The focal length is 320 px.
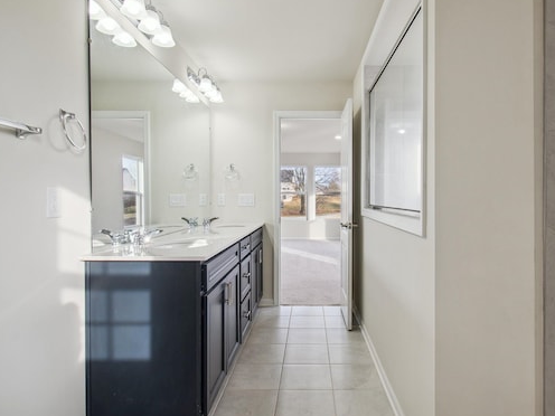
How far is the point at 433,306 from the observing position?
1.21 meters

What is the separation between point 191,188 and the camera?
9.95 feet

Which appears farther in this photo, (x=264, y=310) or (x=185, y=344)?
(x=264, y=310)

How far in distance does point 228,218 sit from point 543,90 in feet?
9.65

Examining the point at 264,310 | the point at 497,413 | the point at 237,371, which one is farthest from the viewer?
the point at 264,310

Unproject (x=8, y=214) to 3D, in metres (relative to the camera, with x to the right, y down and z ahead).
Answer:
(-0.94, 0.02, 1.24)

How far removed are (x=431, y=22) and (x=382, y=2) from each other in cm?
106

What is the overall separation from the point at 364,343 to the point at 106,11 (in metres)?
2.83

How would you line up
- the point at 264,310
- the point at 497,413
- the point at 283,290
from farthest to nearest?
the point at 283,290 → the point at 264,310 → the point at 497,413

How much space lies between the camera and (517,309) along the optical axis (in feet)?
3.78

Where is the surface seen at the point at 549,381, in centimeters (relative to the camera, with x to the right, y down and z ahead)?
(101, 64, 112)

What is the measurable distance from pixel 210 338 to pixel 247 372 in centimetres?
69

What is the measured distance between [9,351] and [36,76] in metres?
1.03

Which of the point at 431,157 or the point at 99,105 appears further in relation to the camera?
the point at 99,105

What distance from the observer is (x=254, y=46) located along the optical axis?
274 cm

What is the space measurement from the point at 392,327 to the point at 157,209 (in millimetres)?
1845

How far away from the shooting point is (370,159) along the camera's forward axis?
8.69 feet

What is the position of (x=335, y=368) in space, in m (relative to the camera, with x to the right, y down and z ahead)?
(0.41, 1.13, 2.26)

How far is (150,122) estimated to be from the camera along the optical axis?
7.87 feet

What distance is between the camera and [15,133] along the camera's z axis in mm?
1278

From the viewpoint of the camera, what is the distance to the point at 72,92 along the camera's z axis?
1561 mm

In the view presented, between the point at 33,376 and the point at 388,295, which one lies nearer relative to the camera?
the point at 33,376

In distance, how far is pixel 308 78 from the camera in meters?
3.42
